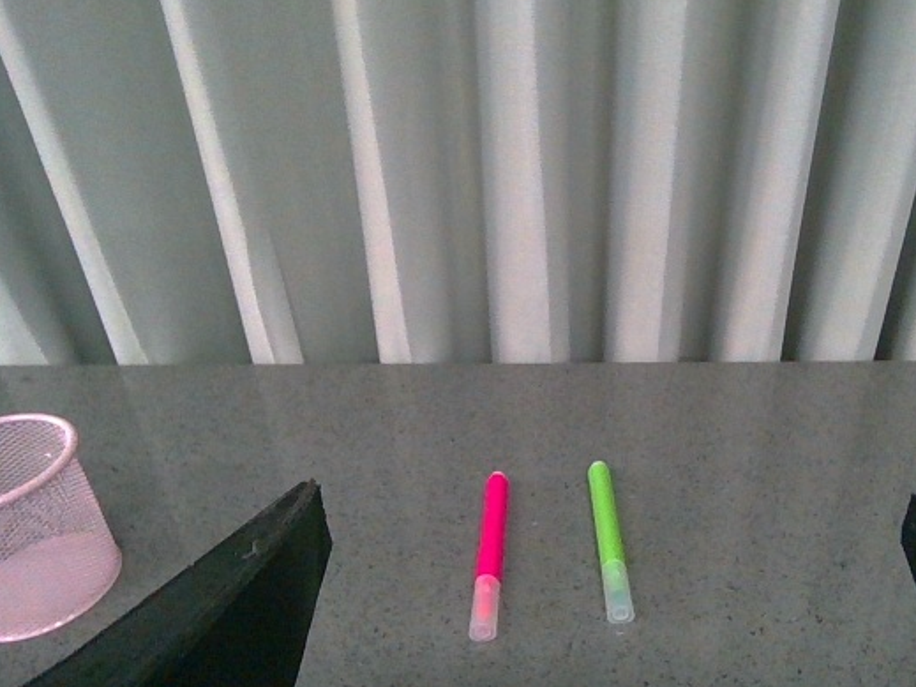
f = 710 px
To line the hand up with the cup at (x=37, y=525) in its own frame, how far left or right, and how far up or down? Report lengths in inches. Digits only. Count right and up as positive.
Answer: [-10.9, -7.7]
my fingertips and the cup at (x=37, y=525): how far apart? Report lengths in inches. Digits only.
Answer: 15.4
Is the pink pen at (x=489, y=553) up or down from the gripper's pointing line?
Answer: down
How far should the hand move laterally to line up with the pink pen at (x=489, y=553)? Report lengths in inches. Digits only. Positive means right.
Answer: -1.7
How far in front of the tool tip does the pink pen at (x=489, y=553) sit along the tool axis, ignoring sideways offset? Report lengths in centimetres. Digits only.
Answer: 24.0
